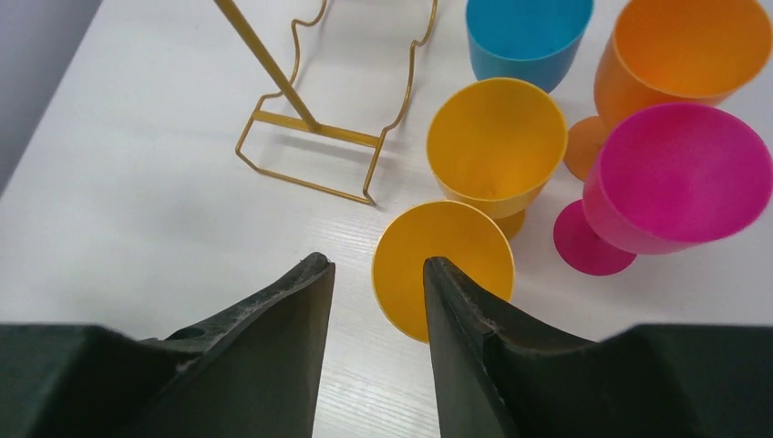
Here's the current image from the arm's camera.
**Question:** For the yellow cup at pixel x=498, y=128, the stationary target, which direction must the gold rack at pixel x=304, y=123 be moved horizontally in the image?
**Answer:** Right.

**Question:** Pretend the robot grabs the orange cup at pixel x=688, y=46 and brings it to the yellow cup at pixel x=498, y=128. Does the gripper carry it left or right in the frame?
**Answer:** Left.

**Question:** versus the gold rack at pixel x=304, y=123, is the orange cup at pixel x=688, y=46 farther or closer in camera depth?
**Answer:** Closer.

**Question:** Taking the yellow cup at pixel x=498, y=128 as the fixed target, in which direction, right or left, must the pink cup at pixel x=677, y=191 travel within the frame?
**Answer:** Left.

